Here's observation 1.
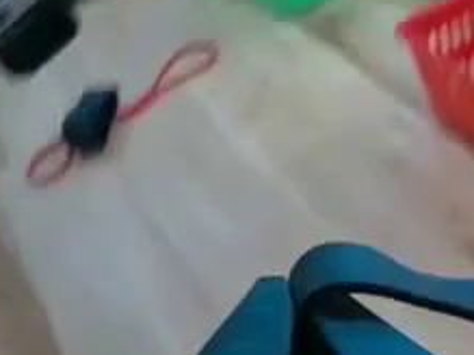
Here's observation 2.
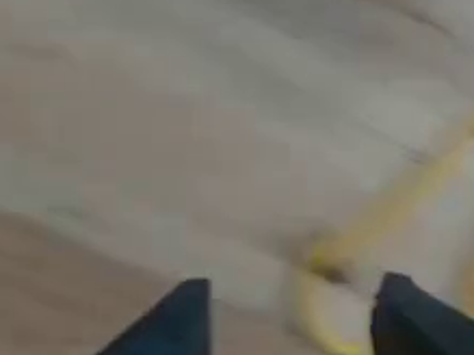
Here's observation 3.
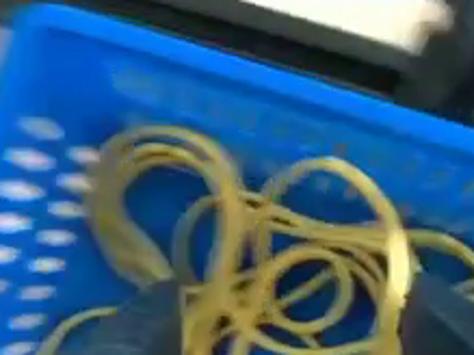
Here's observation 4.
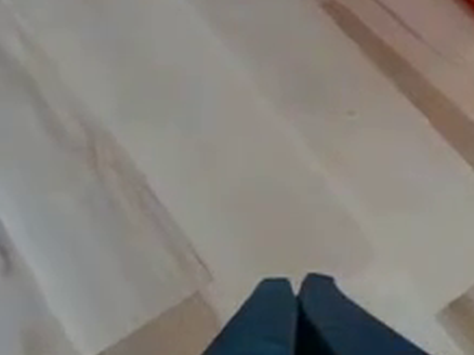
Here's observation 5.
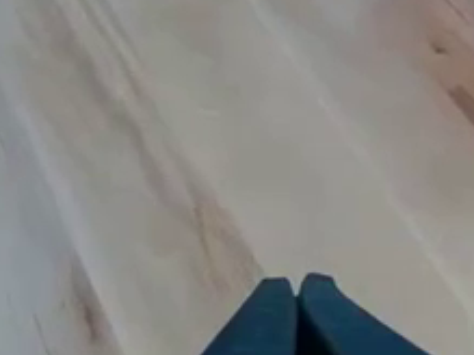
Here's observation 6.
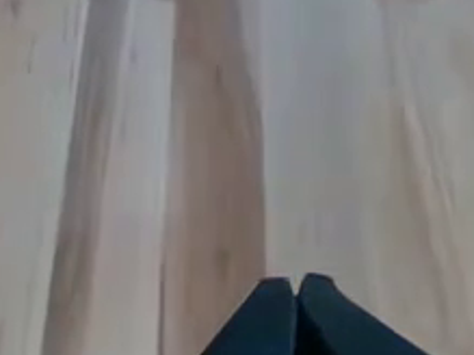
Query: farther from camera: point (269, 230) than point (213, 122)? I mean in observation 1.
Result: No
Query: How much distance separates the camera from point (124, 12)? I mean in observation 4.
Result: 253 mm
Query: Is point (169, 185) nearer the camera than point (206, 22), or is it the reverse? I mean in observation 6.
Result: Point (169, 185)
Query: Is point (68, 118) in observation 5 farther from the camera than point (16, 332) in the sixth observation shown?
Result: No
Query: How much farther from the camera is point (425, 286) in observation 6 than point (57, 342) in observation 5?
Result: 118 mm
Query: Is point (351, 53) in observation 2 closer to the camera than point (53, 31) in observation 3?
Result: No
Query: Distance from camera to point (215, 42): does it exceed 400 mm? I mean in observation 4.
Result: No
